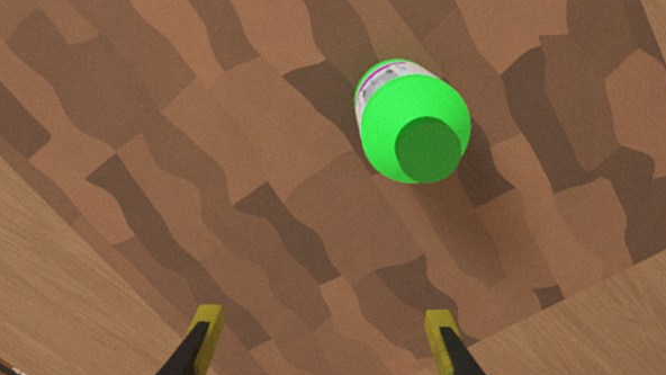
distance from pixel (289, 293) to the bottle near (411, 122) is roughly 22.7 centimeters
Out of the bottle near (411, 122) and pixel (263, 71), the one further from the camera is pixel (263, 71).
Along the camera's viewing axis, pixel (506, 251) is 37.9 centimeters out.
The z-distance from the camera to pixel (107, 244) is 37.7 centimeters.
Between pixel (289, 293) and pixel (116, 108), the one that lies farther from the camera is pixel (289, 293).
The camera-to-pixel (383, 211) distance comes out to 36.5 centimeters.
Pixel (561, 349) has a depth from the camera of 41.7 centimeters.
